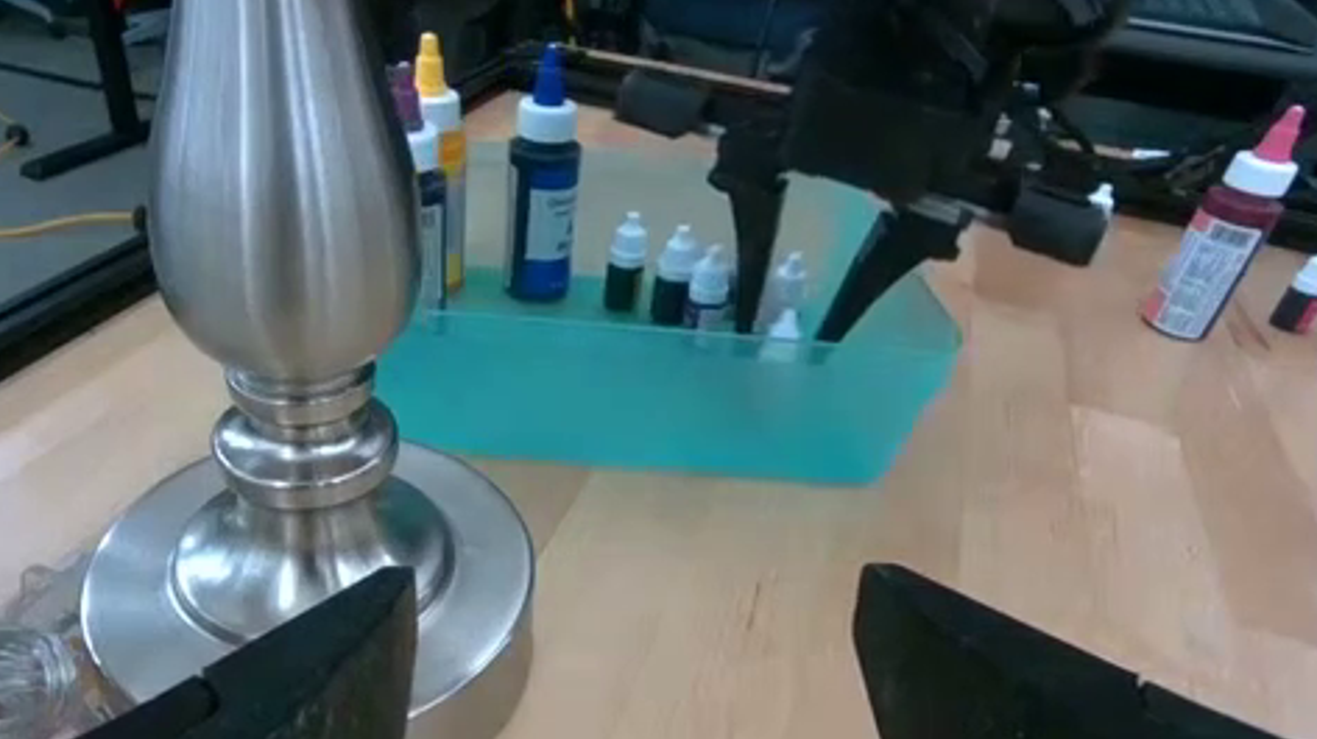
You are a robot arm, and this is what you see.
[request] Which horizontal direction in the frame leads the tall blue bottle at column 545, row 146 to the white cap at column 1315, row 280? Format: JSON
[reply] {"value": "right"}
[request] Do you think the tall blue bottle is too wide for the gripper fingers if they open to 2in? Format: JSON
[reply] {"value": false}
[request] i need to know: does the white cap at column 1315, row 280 go farther from the camera or closer to the camera when it's moved to the green tray at column 545, row 383? Format: JSON
[reply] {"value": "closer"}
[request] Getting the green tray at column 545, row 383 to the white cap at column 1315, row 280 means moving it which way on screen, right or left? Format: JSON
[reply] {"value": "right"}
